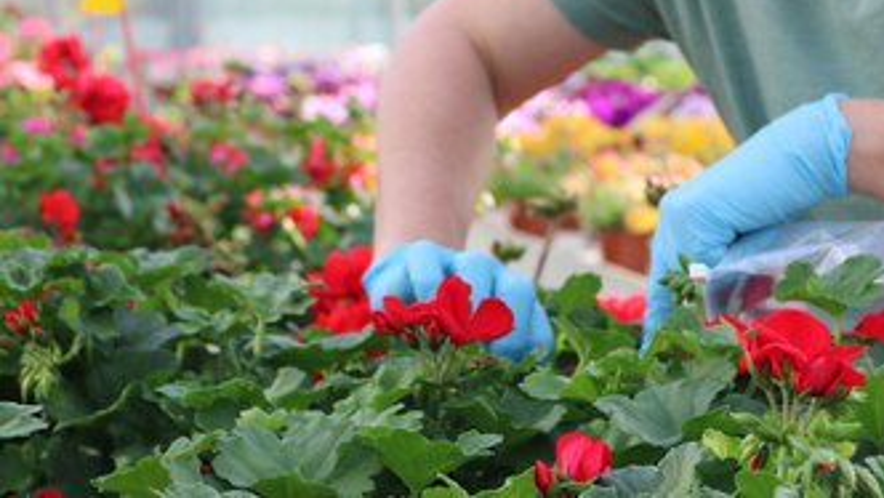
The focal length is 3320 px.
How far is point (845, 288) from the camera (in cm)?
194.7
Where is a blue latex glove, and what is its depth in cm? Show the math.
Location: (749, 193)
Endpoints: (645, 315), (845, 97)
Apparent span = √((845 − 645)² + (315 − 97)²) = 296 px
Actual span ≈ 19.4 cm
Depth = focal length × actual span / apparent span = 3320 × 19.4 / 296 = 217.6 cm
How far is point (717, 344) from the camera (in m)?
1.849
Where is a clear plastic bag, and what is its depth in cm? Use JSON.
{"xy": [874, 241], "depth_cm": 213.9}
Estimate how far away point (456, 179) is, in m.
2.579
